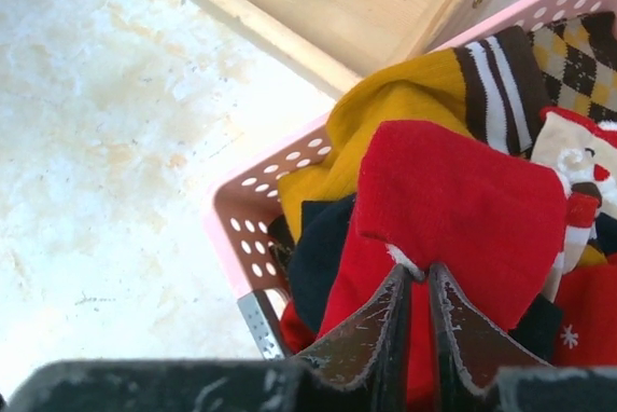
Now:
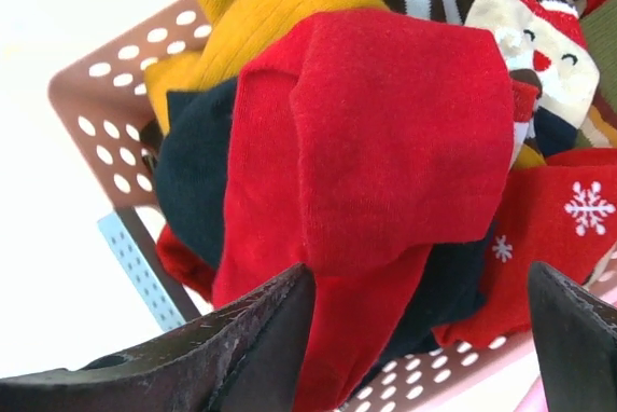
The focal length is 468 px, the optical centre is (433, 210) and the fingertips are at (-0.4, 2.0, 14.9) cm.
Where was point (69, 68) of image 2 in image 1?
[229, 181]
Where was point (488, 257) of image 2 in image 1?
[557, 343]
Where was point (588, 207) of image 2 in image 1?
out of view
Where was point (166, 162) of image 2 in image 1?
[299, 256]
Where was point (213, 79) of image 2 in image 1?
[338, 192]
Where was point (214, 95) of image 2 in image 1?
[341, 206]
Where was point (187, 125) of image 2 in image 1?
[317, 228]
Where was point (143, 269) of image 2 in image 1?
[270, 339]
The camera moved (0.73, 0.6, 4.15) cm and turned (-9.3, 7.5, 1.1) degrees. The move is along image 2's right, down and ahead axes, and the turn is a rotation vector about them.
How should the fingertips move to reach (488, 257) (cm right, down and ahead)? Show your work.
In image 1: (557, 343)
Lens distortion: small
With the camera's turn undone = (557, 343) rotated by (9.3, -7.5, -1.1) degrees = (492, 260)
Shift in x = 492 − 488 = 4 px, too small to triangulate
Depth by eye ≈ 20.8 cm
Right of the camera = (x − centre x) × depth / focal length = (488 − 433) × 20.8 / 468 = 2.4 cm
Down from the camera = (y − centre y) × depth / focal length = (257 − 210) × 20.8 / 468 = 2.1 cm
From the fingertips = (right, down, depth) − fingertips = (2.4, 2.1, 20.8) − (-0.4, 2.0, 14.9) = (2.8, 0.1, 5.9) cm
Between the fingers? no
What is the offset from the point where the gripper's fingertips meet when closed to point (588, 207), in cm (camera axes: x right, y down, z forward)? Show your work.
In image 1: out of view, so can't triangulate
Depth by eye ≈ 20.2 cm
Right of the camera = (x − centre x) × depth / focal length = (588 − 433) × 20.2 / 468 = 6.7 cm
Down from the camera = (y − centre y) × depth / focal length = (207 − 210) × 20.2 / 468 = -0.1 cm
From the fingertips = (right, down, depth) − fingertips = (6.7, -0.1, 20.2) − (-0.4, 2.0, 14.9) = (7.1, -2.1, 5.3) cm
Between the fingers? no
